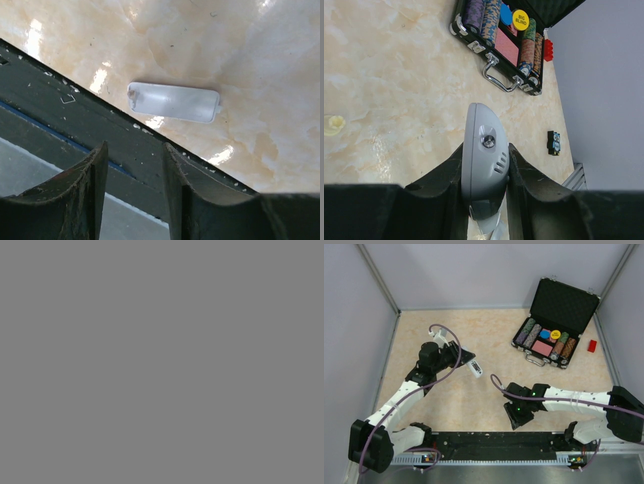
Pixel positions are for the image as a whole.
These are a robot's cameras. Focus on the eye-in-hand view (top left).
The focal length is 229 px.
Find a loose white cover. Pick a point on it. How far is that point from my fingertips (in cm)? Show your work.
Where the fingertips would meet: at (134, 146), depth ≈ 14.9 cm
Loose white cover: at (174, 102), depth ≈ 15.7 cm
Forward = object depth − fingertip depth = 15.7 − 14.9 = 0.8 cm
Right of the fingertips ≈ 2.7 cm
Down from the fingertips ≈ -2.9 cm
Distance = √(forward² + right² + down²) = √(0.8² + 2.7² + (-2.9)²) = 4.0 cm
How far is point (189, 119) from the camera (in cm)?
16.3
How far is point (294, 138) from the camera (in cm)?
15.1
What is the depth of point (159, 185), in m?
0.226
